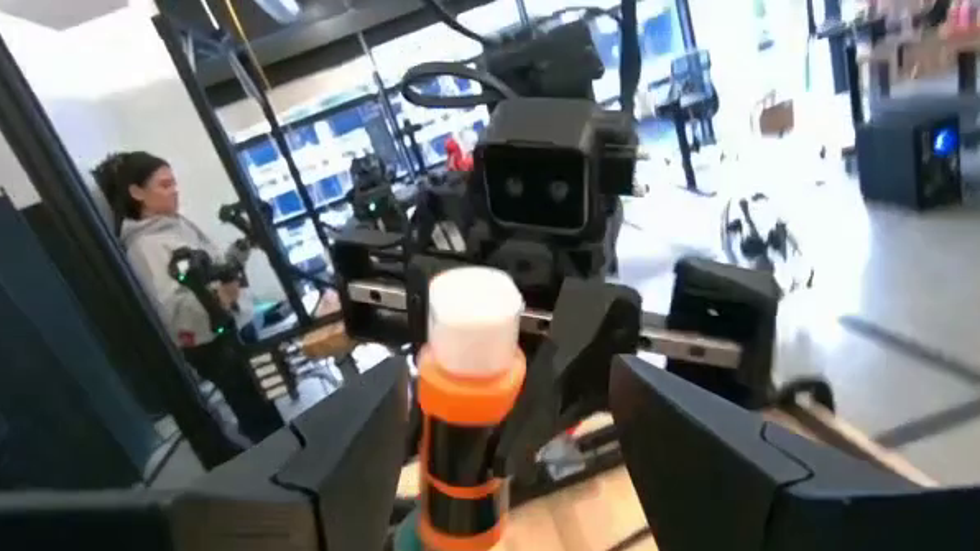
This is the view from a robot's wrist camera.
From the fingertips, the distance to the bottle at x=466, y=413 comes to 2 in.
